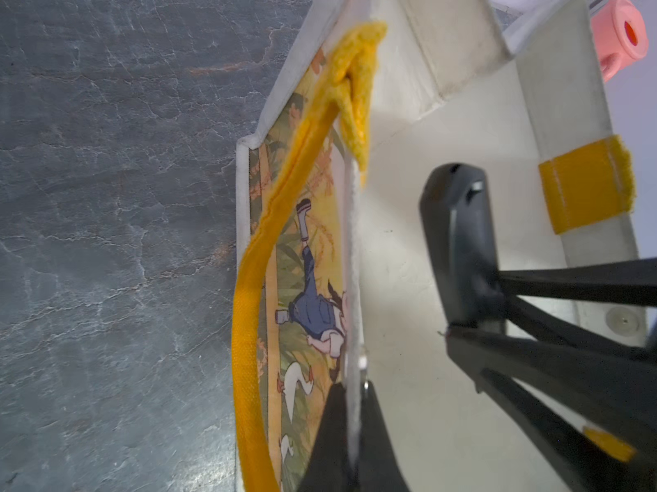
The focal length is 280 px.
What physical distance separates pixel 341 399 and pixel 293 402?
0.302 ft

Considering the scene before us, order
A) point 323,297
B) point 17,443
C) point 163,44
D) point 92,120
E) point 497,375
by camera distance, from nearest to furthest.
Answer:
point 497,375, point 323,297, point 17,443, point 92,120, point 163,44

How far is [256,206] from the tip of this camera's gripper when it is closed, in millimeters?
198

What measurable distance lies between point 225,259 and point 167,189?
7.8 centimetres

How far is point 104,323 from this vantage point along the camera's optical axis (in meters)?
0.229

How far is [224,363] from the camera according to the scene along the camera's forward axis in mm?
254

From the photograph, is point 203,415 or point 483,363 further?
point 203,415

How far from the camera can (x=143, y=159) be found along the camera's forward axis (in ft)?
0.827

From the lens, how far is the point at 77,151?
0.236 meters

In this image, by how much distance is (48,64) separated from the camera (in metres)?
0.237

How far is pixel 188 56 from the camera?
0.277 meters

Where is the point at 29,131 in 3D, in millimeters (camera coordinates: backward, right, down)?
(-227, -234, -84)

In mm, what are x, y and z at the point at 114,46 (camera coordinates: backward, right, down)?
(-255, -191, -168)

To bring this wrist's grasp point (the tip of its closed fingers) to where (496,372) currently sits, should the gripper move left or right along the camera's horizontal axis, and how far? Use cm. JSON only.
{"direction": "right", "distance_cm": 6.2}

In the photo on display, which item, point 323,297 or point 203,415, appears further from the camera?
point 203,415

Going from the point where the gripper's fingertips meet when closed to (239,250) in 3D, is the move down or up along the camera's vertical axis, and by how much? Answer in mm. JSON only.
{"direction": "up", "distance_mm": 45}

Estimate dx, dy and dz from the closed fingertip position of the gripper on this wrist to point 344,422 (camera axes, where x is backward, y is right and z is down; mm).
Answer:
(20, -1, -4)

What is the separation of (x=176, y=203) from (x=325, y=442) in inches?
9.65

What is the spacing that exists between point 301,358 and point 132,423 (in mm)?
172

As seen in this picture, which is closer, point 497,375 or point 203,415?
point 497,375

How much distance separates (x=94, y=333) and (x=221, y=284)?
9.6 cm

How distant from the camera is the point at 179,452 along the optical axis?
23.5 cm

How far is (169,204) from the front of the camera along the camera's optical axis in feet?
0.836

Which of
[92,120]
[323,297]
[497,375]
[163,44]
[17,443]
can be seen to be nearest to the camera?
[497,375]

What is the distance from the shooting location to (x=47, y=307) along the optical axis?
21.8cm

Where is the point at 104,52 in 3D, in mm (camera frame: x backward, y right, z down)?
(-252, -198, -160)

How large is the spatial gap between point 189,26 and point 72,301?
10.22 inches
